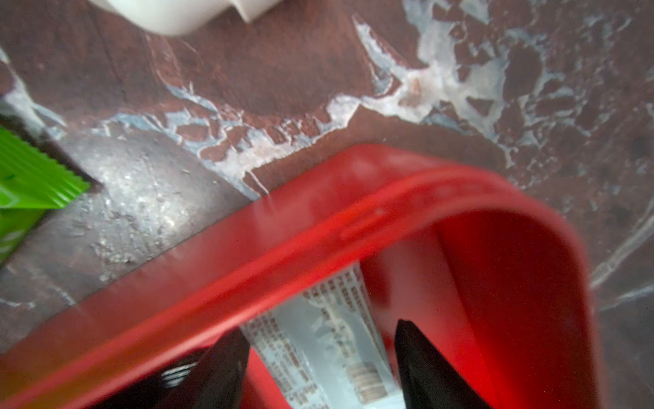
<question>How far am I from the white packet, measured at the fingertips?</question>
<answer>The fingertips are 1.0 cm from the white packet.</answer>
